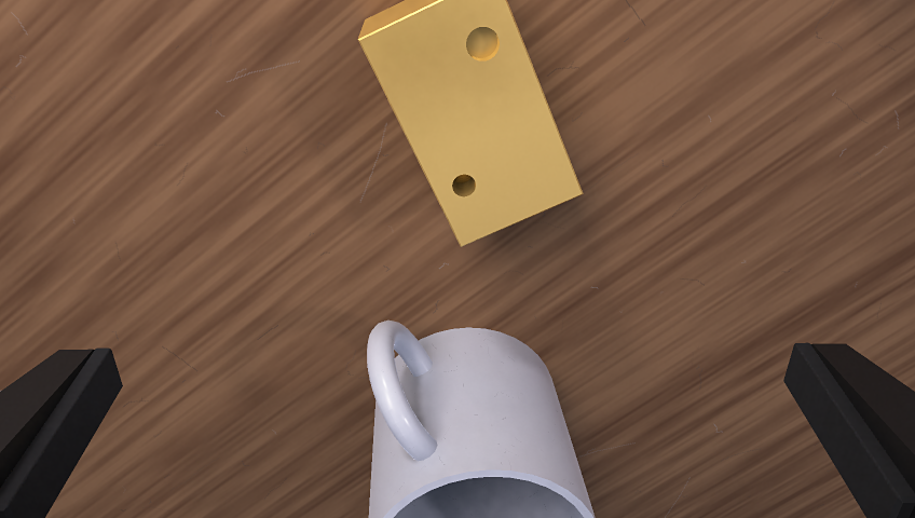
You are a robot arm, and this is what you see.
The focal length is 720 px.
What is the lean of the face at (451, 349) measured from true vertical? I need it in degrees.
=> 0
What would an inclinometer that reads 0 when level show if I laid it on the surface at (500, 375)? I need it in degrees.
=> 90
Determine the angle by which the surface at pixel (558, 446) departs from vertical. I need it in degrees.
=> 0
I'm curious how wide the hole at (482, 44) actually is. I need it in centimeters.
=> 1
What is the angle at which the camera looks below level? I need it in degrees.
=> 64
